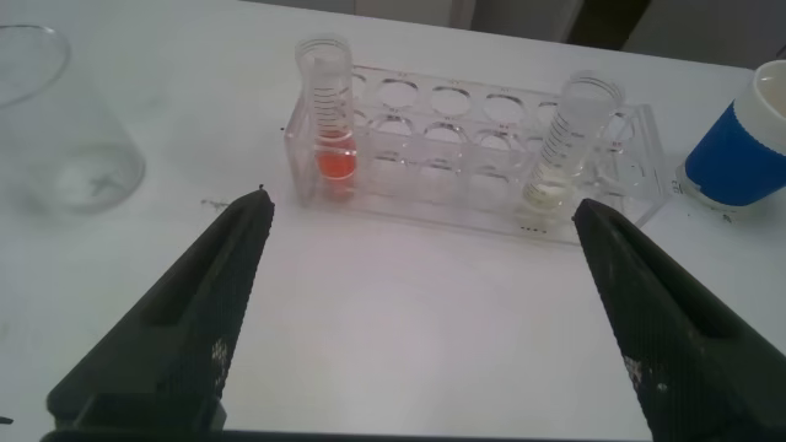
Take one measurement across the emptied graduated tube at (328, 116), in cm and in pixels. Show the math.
Physical span: about 2.8 cm
Opposite edges: (309, 120), (353, 112)
Span in the image = sqrt((353 - 309)^2 + (120 - 112)^2) = 45 px
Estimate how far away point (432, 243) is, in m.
0.29
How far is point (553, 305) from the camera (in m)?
0.27
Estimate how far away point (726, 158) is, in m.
0.28
